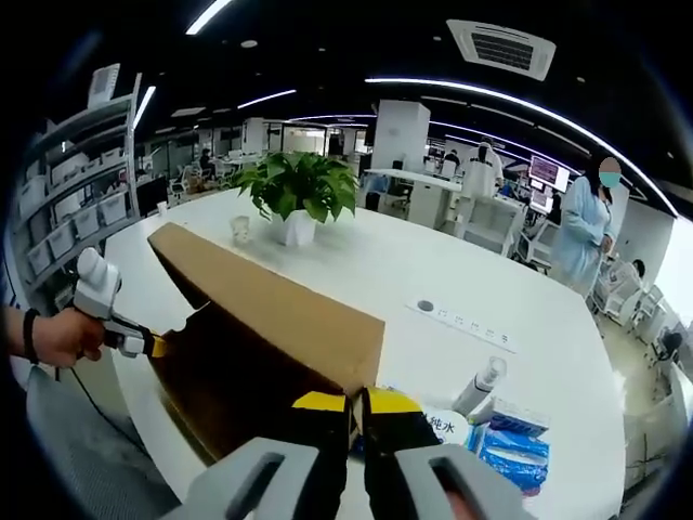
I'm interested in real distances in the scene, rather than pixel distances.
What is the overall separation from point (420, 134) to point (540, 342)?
17.498 feet

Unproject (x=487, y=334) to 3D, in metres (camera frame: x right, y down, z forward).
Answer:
(0.300, 0.125, 0.449)

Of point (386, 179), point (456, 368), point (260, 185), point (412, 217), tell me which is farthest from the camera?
point (386, 179)

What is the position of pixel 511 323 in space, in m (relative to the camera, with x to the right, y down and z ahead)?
(0.401, 0.114, 0.485)

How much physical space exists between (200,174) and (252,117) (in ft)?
8.050

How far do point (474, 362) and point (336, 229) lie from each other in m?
0.681

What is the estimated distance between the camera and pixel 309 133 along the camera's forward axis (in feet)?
17.942

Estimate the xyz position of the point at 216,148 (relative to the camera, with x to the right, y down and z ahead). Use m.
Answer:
(-3.749, -3.487, 4.512)

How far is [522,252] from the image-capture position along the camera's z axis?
2.015 meters

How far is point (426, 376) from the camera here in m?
0.353

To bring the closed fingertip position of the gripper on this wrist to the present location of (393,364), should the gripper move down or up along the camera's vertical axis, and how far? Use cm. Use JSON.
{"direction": "down", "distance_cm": 9.2}

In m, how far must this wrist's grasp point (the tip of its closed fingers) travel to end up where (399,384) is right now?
0.247

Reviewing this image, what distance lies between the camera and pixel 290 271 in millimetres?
588

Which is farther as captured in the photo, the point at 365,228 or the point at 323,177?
the point at 365,228

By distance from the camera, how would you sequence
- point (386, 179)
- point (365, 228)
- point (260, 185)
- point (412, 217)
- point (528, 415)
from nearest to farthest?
point (528, 415), point (260, 185), point (365, 228), point (412, 217), point (386, 179)

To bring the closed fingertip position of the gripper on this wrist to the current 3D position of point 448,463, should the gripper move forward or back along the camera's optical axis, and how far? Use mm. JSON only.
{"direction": "back", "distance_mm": 79}

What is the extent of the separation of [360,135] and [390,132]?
125.7cm

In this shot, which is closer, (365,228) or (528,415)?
(528,415)

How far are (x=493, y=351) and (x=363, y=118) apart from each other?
646.6cm

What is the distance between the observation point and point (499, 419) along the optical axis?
0.742 ft

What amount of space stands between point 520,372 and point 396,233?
0.691 meters

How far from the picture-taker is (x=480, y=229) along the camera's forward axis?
1847 mm

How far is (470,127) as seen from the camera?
4.547m

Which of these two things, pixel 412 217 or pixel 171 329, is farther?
pixel 412 217

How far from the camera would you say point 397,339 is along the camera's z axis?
423mm

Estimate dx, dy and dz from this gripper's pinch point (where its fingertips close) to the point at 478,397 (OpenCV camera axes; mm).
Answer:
(154, 104, 120)

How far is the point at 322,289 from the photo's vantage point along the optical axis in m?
0.536
